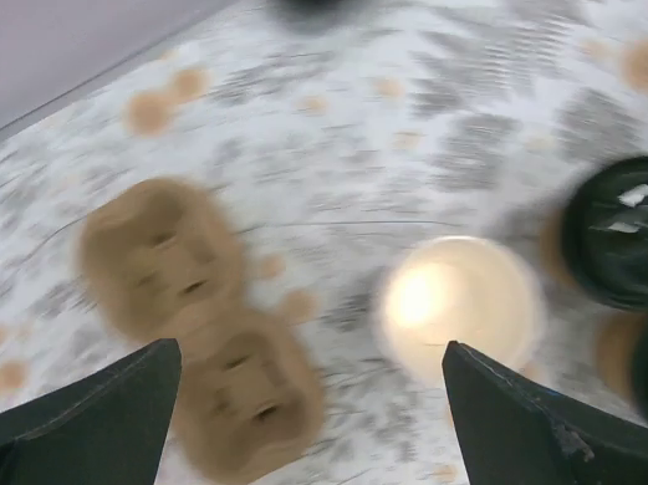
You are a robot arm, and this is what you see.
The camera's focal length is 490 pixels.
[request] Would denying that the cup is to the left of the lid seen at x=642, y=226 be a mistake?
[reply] yes
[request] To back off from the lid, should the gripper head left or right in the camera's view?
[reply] left
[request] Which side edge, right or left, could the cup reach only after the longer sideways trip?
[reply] left
